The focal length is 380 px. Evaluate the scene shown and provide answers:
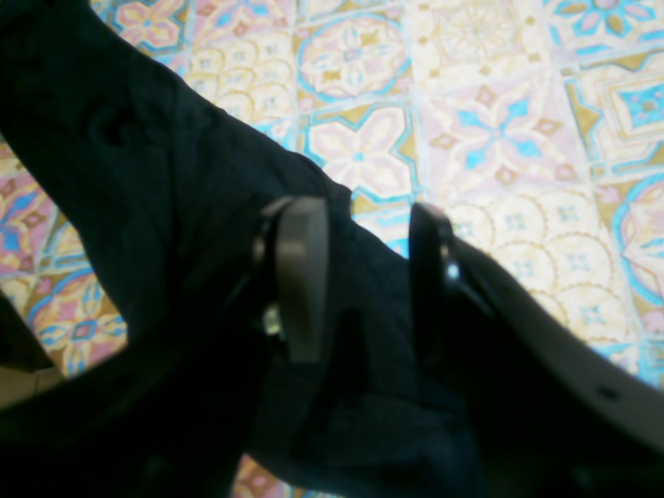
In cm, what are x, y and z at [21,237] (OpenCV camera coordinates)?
(-21.5, -0.8, 27.7)

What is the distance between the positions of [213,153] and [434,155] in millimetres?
145

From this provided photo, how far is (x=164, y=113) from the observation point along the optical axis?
0.279 metres

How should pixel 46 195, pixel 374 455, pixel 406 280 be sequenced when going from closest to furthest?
pixel 374 455 → pixel 406 280 → pixel 46 195

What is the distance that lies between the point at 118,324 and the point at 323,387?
0.138 m

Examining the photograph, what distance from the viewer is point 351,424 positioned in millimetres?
170

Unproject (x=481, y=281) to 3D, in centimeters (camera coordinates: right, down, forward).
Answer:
(3.2, 0.7, 7.8)

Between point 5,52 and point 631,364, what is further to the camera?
point 5,52

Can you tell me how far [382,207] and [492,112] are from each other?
93mm

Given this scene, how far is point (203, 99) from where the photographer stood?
281 millimetres

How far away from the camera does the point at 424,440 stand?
6.32 inches

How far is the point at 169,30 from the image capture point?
314 mm

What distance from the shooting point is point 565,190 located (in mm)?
204

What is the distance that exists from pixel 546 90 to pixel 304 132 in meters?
0.157

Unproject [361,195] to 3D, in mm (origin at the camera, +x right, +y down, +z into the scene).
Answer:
(19, -33, 232)

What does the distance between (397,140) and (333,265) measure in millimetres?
95

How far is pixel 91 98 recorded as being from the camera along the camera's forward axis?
0.292 meters

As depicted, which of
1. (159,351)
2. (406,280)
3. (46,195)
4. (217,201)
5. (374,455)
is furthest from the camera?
(46,195)

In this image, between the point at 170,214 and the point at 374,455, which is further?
the point at 170,214

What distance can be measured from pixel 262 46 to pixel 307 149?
101mm

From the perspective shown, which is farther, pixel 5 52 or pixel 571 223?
pixel 5 52

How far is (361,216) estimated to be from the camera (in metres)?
0.228

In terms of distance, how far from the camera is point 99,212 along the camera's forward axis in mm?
261
